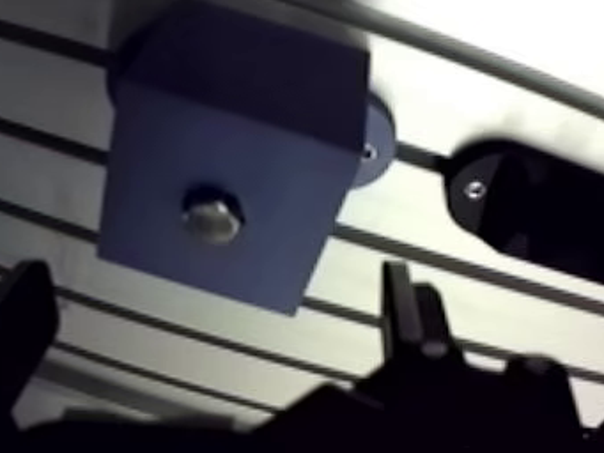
<question>Could you tell me the width of the dark blue block?</question>
<answer>7.2cm</answer>
<question>what is distance of the dark blue block to the camera</question>
<answer>20.3cm</answer>
